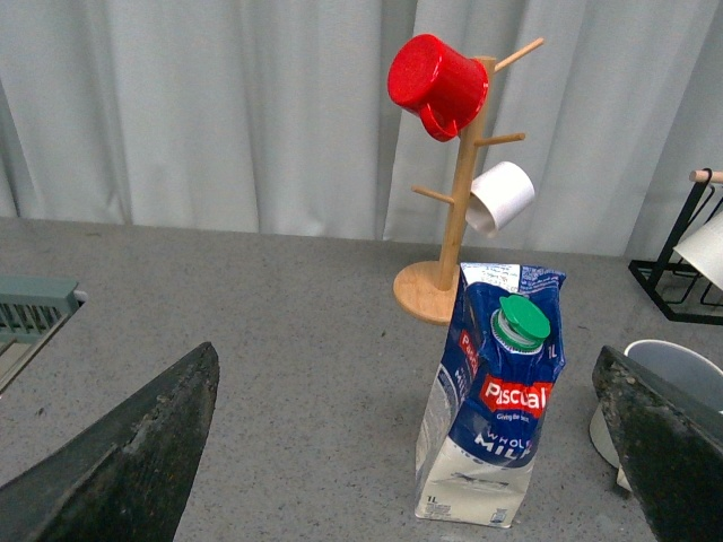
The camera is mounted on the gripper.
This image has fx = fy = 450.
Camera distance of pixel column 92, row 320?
It's roughly 20.5 inches from the lens.
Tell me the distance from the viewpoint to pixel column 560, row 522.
Roughly 13.7 inches from the viewpoint.
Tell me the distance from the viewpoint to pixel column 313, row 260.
That's 25.5 inches.
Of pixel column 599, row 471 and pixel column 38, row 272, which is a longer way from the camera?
pixel column 38, row 272
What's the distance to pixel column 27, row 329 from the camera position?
Roughly 22.6 inches from the viewpoint.
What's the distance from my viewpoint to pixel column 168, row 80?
It's roughly 23.1 inches from the lens.
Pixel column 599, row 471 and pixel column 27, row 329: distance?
It's about 26.4 inches.
